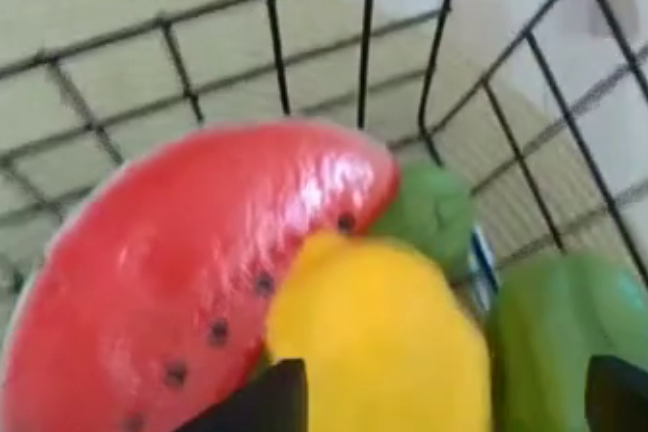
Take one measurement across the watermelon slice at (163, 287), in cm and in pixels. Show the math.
True size: about 6.6 cm
Edge pixels: (75, 216), (255, 362)
Size in pixels = sqrt((255 - 75)^2 + (362 - 216)^2) = 232 px
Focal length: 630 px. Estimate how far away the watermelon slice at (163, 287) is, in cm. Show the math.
Distance = focal length * true size / size in pixels = 630 * 6.6 / 232 = 17.9 cm
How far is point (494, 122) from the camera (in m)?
0.249
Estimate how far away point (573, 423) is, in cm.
14.4
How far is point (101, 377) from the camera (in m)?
0.164
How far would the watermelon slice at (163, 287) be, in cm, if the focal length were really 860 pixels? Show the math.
Distance = focal length * true size / size in pixels = 860 * 6.6 / 232 = 24.5 cm
